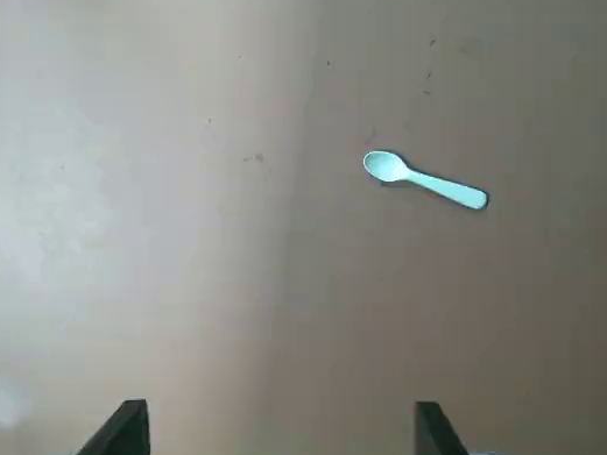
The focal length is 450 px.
the spoon at pixel (425, 182) distance to camera: 544 mm
the point at (521, 276) range from camera: 560 mm
dist the spoon at pixel (425, 182) to the point at (311, 221): 146 mm
the point at (304, 364) observed depth: 597 mm
the point at (459, 55) distance from lens: 521 mm
the point at (170, 261) distance from lens: 581 mm
